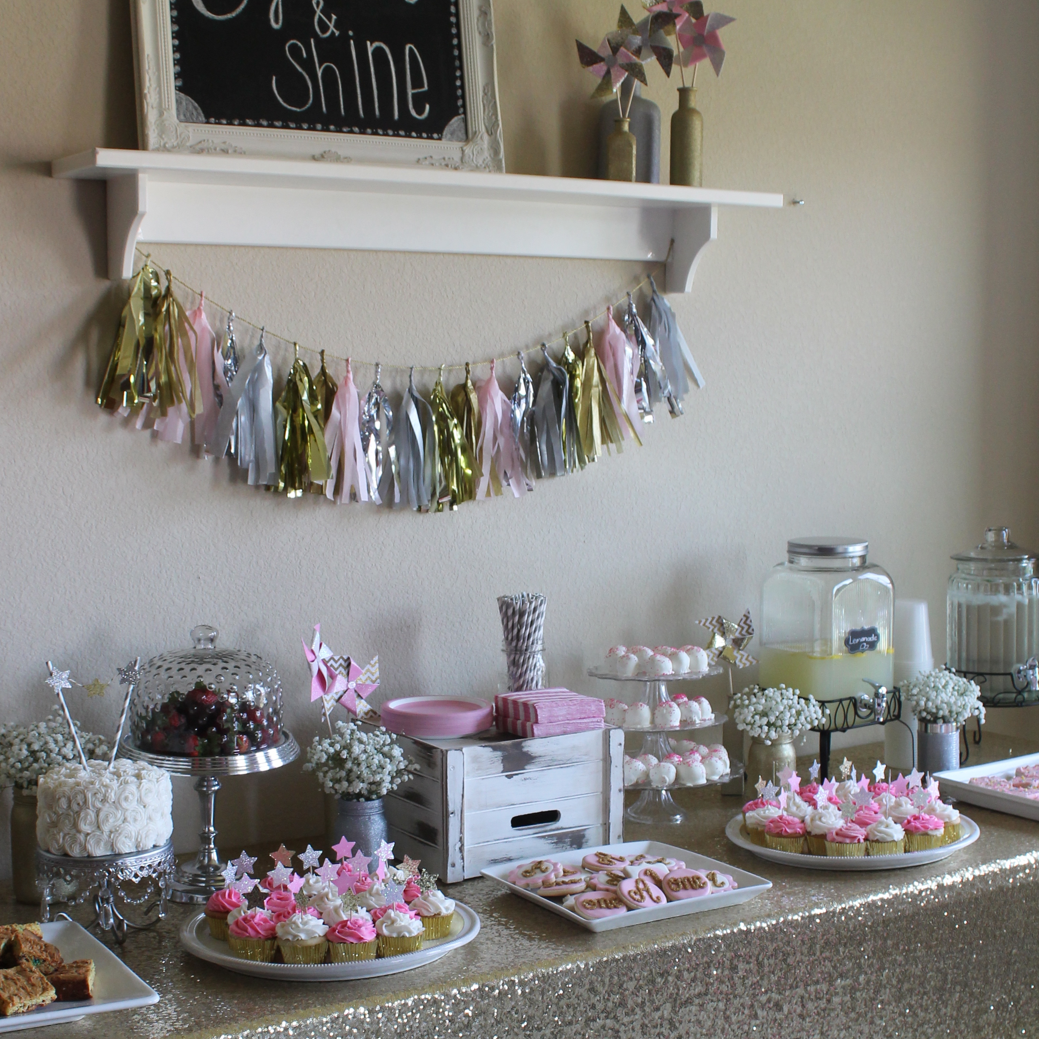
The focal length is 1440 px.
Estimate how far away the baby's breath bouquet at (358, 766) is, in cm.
192.5
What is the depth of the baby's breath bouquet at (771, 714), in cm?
227.7
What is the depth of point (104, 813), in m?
1.651
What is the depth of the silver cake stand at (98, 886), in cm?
172.7
